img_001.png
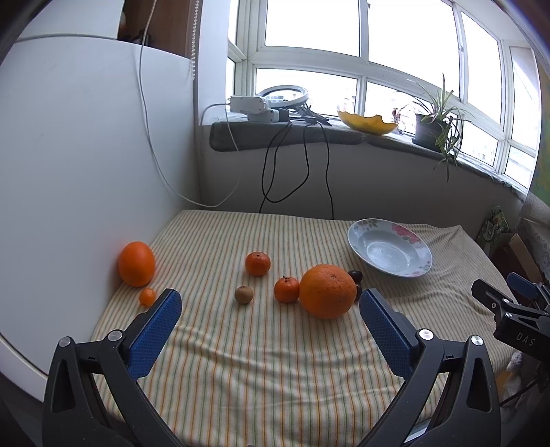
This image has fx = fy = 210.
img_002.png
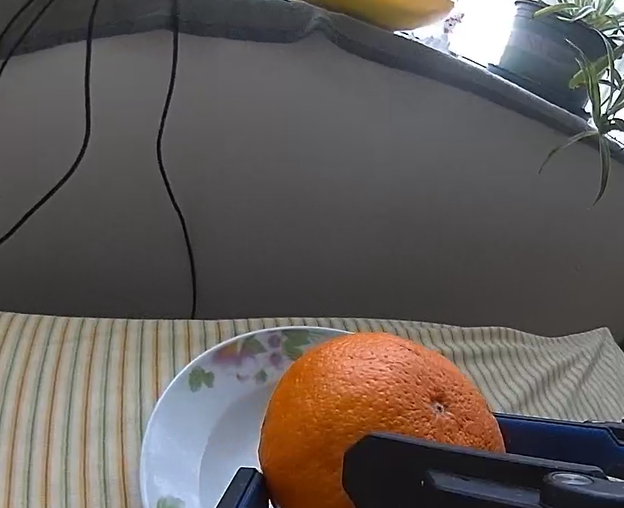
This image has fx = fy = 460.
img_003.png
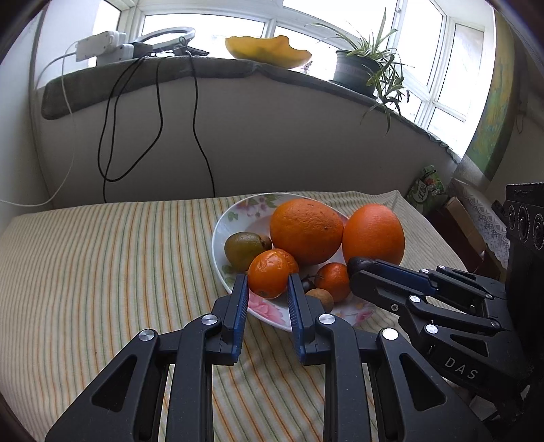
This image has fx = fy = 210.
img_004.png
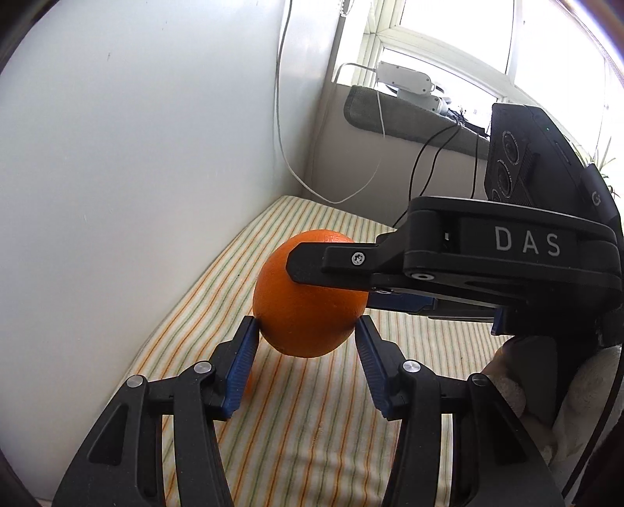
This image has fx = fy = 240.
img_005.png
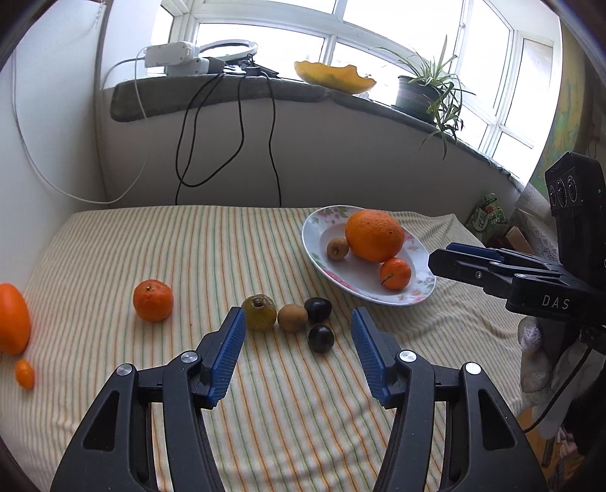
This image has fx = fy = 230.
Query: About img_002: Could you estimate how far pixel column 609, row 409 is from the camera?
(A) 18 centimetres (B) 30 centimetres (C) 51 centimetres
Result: B
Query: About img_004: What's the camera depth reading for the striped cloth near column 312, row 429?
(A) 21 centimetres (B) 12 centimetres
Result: B
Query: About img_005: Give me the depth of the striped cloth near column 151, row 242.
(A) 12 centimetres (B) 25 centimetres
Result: B
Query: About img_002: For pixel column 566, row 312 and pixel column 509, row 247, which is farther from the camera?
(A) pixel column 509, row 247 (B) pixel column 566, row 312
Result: B
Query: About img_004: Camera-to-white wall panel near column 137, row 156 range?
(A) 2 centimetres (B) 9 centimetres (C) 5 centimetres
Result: B
